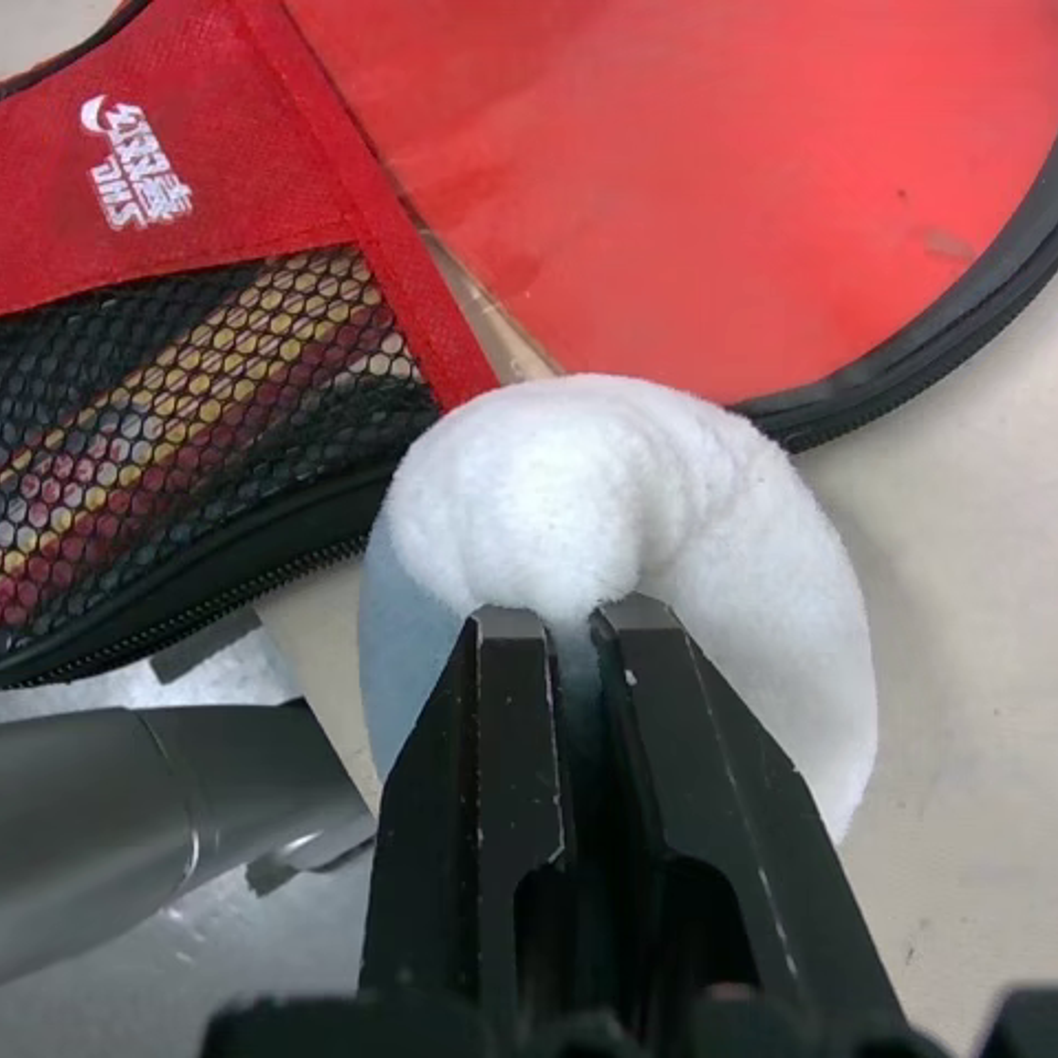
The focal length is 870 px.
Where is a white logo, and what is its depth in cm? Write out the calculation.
Position in the image: (139, 188)
Endpoints: (92, 174), (158, 150)
Span in the image = √((158 − 92)² + (174 − 150)²) = 70 px
Real span ≈ 1.5 cm
Depth = focal length × real span ÷ span in the image = 870 × 1.5 ÷ 70 = 18.6 cm
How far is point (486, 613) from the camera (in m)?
0.092
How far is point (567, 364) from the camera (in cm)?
17.4
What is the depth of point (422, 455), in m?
0.110
